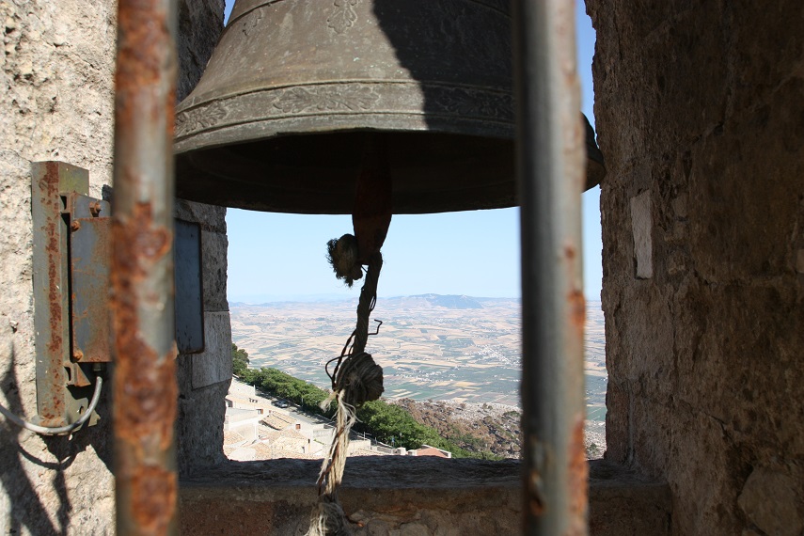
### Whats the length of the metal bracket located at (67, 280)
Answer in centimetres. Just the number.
43.8

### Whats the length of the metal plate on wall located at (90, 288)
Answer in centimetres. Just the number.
27.1

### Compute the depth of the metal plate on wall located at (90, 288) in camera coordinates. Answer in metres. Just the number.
1.853

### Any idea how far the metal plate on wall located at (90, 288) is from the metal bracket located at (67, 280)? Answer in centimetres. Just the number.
4.3

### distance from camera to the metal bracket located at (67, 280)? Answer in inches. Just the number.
73.1

